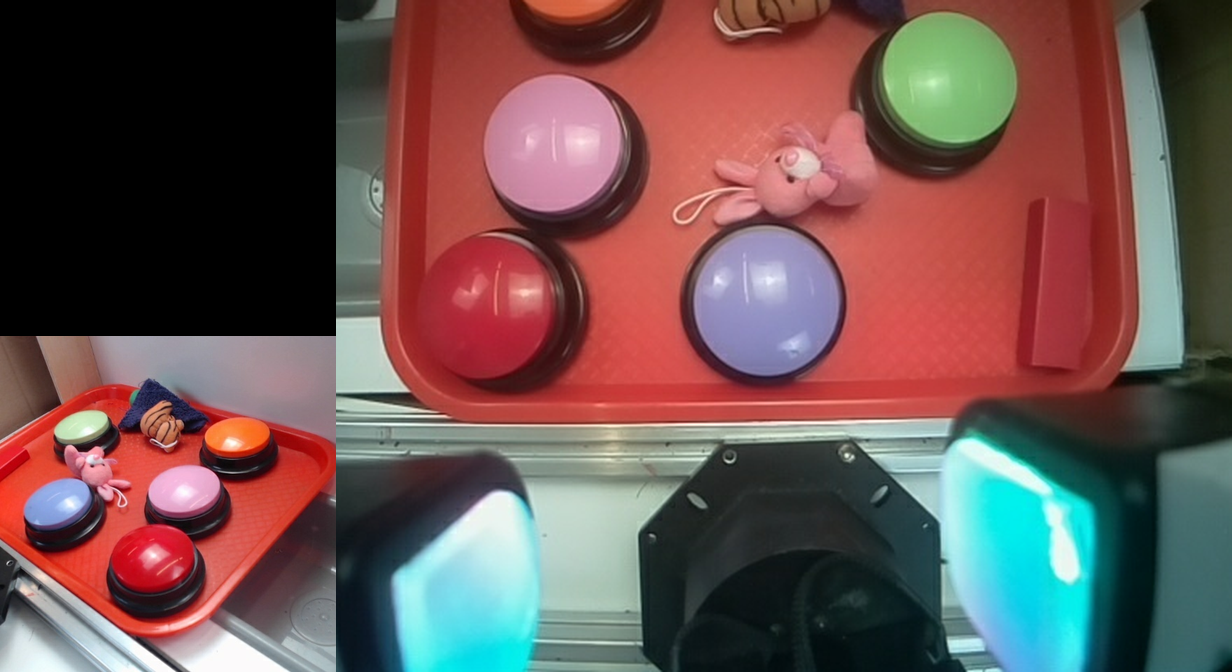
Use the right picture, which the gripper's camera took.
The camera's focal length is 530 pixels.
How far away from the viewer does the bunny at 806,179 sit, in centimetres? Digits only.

26.1

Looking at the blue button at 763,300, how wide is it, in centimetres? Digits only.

8.2

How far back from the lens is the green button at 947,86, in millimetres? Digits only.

260

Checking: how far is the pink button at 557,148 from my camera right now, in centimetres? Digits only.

26.3

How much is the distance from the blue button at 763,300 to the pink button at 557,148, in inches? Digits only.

5.0

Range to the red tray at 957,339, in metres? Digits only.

0.292

